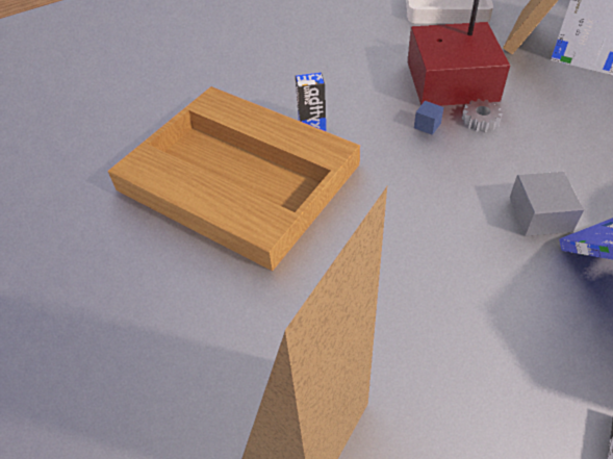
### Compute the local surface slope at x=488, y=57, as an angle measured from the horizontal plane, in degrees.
0°

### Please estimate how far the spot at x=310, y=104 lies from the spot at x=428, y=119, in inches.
4.1 in

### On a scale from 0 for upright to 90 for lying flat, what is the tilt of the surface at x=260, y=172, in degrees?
90°

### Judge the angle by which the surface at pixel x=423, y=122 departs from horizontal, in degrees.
90°

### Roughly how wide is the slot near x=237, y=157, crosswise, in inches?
2.0 in

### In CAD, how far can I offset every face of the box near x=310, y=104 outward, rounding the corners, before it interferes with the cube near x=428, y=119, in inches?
3.1 in

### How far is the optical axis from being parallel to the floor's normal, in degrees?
39°

